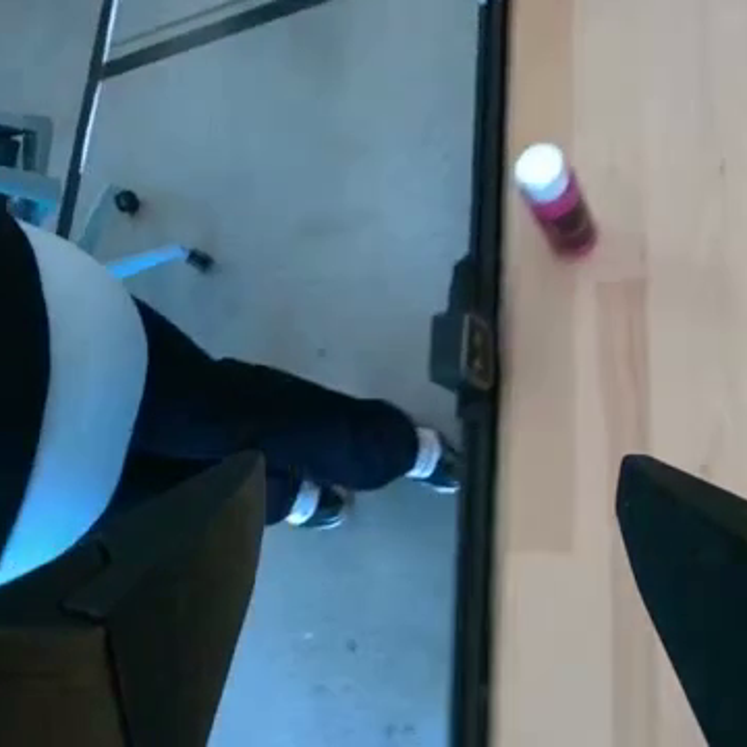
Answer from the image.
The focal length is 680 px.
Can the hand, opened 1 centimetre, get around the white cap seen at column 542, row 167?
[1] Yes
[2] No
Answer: 2
